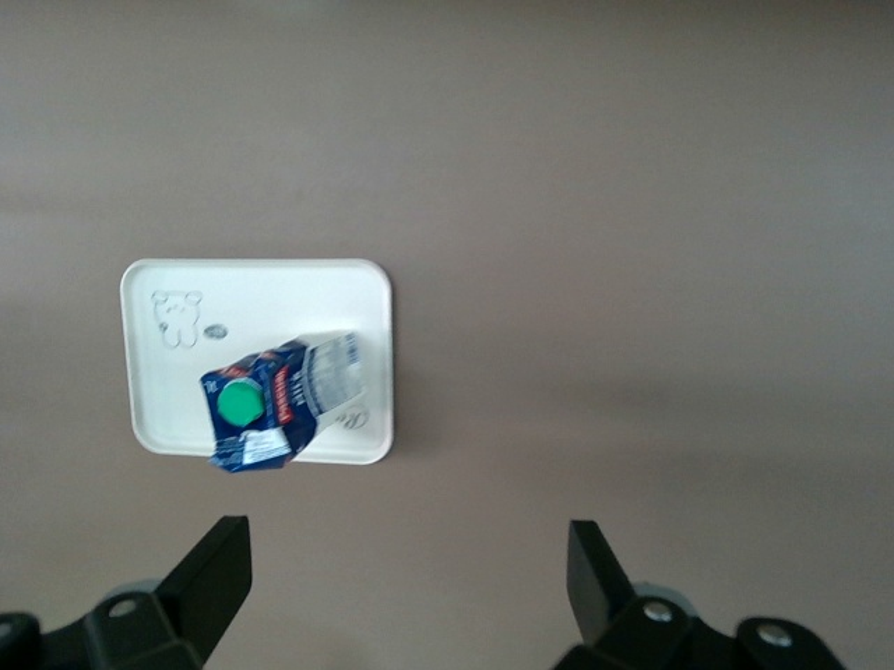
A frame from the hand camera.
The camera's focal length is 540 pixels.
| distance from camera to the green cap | 0.394 m |
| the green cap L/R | Left |
